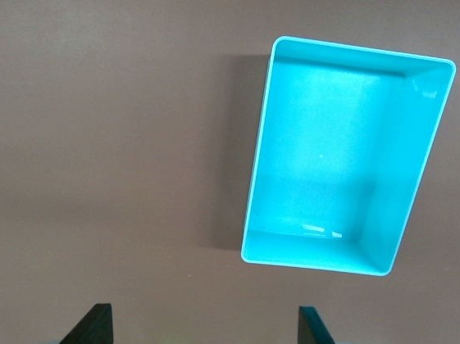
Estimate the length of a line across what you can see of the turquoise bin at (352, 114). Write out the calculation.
Actual size ≈ 24.8 cm
Opposite edges: (257, 147), (422, 171)
Size in pixels = √((422 - 257)² + (171 - 147)²) = 167 px
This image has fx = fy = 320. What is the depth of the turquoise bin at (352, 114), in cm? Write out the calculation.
Depth = focal length · actual size / size in pixels = 320 · 24.8 / 167 = 47.5 cm
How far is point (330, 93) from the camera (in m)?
0.511
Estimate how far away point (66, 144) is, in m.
0.531
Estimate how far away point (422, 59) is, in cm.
39.0
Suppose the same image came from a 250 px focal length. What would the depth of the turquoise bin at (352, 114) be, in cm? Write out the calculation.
Depth = focal length · actual size / size in pixels = 250 · 24.8 / 167 = 37.1 cm
